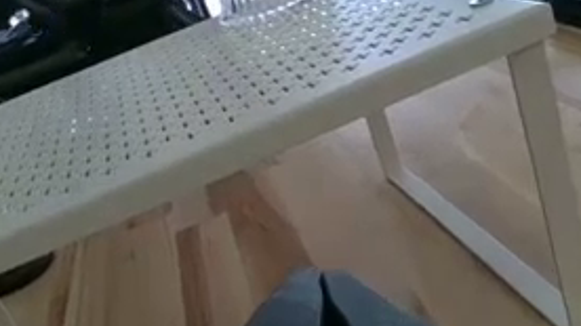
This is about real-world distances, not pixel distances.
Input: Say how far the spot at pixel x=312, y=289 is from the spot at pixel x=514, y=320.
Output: 26.5 centimeters
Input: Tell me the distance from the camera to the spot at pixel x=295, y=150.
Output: 59.0 centimeters
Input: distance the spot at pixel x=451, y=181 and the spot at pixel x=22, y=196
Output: 30.3 centimeters
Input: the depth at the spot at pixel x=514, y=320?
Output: 33.1 centimeters
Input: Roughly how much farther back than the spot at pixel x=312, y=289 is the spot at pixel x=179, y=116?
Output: 17.1 centimeters
